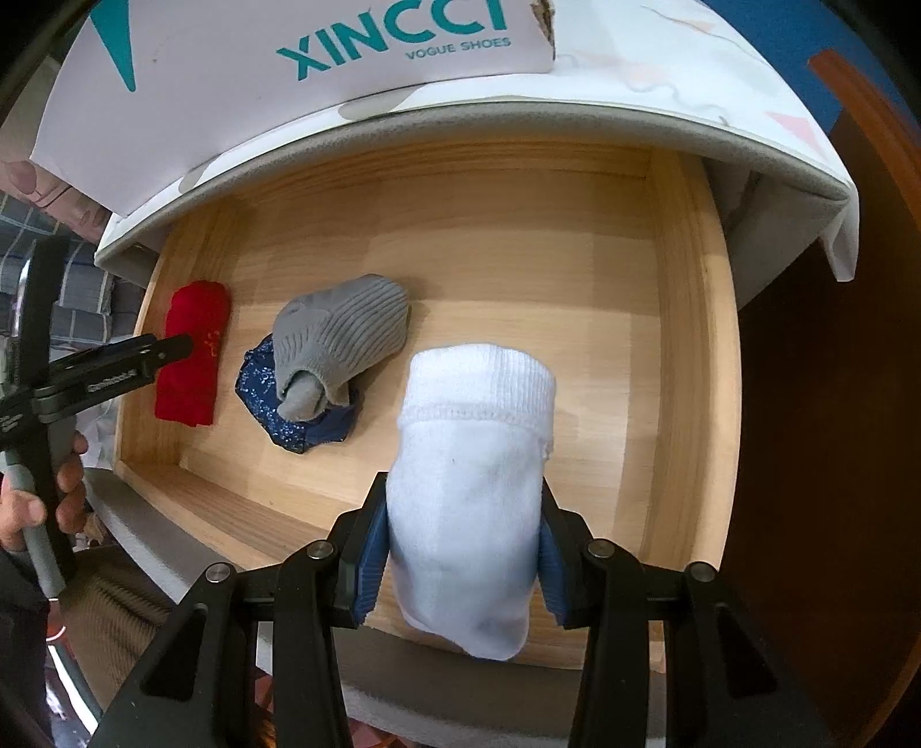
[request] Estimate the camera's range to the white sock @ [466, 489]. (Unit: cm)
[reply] It's 9.0 centimetres away.
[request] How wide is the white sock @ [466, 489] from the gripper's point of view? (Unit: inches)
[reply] 1.8 inches or so.
